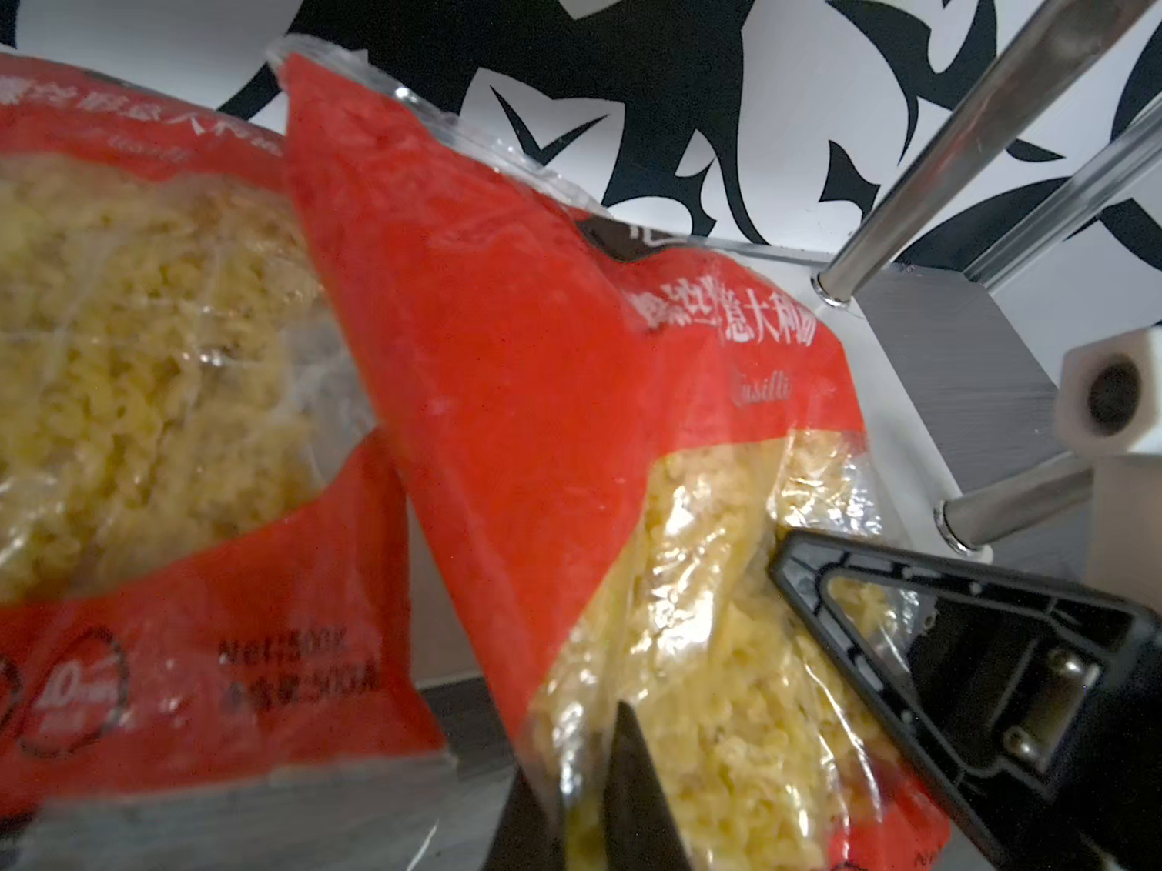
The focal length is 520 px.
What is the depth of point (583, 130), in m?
0.38
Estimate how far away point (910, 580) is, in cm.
12.9
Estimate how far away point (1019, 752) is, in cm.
11.3
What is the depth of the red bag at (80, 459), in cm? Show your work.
True size ≈ 17.7 cm
Edges: (18, 57), (133, 792)
Apparent size = √((133 − 18)² + (792 − 57)²) = 744 px
Distance from the camera = focal length × true size ÷ apparent size = 520 × 17.7 ÷ 744 = 12.4 cm
